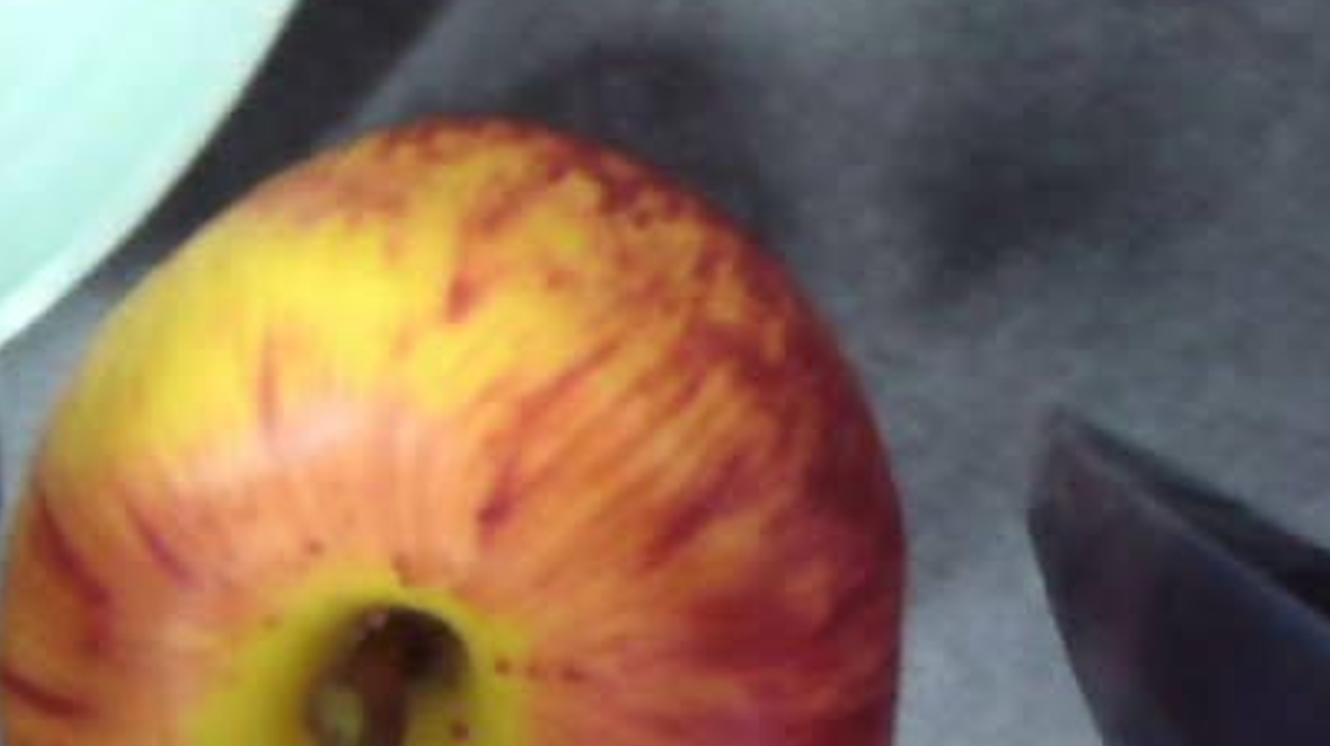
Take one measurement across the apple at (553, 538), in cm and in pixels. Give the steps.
Real size ≈ 6.3 cm
Edges: (11, 538), (899, 538)
Size in the image = 899 - 11 = 888 px
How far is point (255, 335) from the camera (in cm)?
9.9
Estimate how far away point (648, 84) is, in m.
0.156
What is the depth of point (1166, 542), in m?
0.110
